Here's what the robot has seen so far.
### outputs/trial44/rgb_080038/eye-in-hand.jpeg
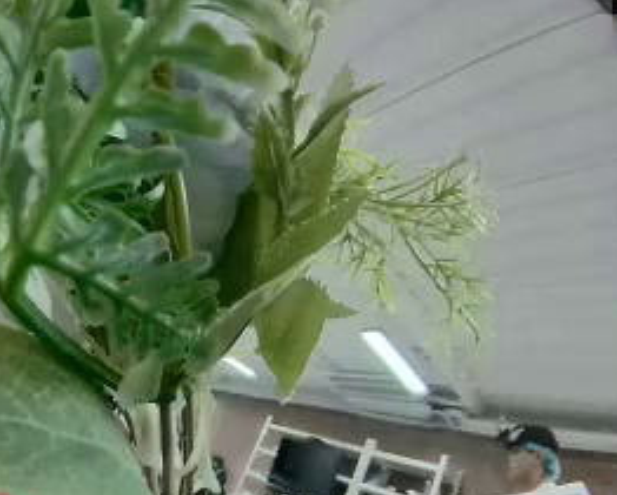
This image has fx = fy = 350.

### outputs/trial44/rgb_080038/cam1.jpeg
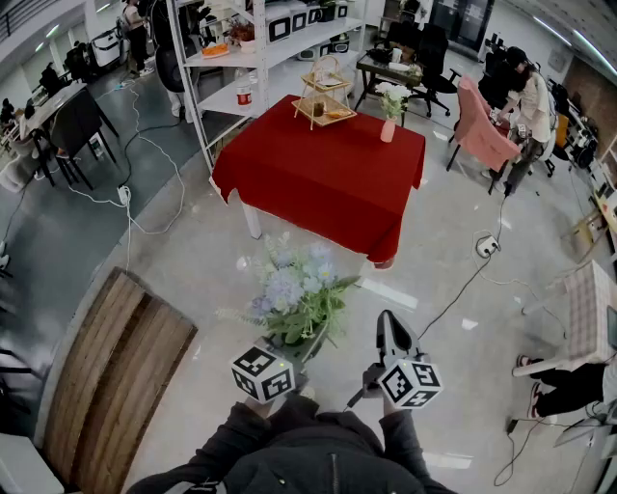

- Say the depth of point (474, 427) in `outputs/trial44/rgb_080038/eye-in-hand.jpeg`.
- The distance between the camera and point (474, 427) in `outputs/trial44/rgb_080038/eye-in-hand.jpeg` comes out to 4.14 meters.
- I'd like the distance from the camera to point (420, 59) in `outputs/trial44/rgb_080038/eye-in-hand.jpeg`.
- The estimated depth of point (420, 59) in `outputs/trial44/rgb_080038/eye-in-hand.jpeg` from the camera is 1.84 meters.
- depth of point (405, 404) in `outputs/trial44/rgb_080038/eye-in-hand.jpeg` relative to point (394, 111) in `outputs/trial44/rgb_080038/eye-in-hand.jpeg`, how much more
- Taking point (394, 111) in `outputs/trial44/rgb_080038/eye-in-hand.jpeg` as the reference, point (405, 404) in `outputs/trial44/rgb_080038/eye-in-hand.jpeg` is farther away by 2.45 meters.
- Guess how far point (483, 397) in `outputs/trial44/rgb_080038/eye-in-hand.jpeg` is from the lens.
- The picture puts point (483, 397) in `outputs/trial44/rgb_080038/eye-in-hand.jpeg` at a depth of 4.20 meters.
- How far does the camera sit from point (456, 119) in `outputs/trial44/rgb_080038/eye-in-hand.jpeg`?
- The distance between the camera and point (456, 119) in `outputs/trial44/rgb_080038/eye-in-hand.jpeg` comes out to 2.04 meters.
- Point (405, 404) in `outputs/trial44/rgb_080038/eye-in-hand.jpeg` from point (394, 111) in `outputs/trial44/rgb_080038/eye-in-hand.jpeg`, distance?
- The distance from point (405, 404) in `outputs/trial44/rgb_080038/eye-in-hand.jpeg` to point (394, 111) in `outputs/trial44/rgb_080038/eye-in-hand.jpeg` is 3.72 meters.
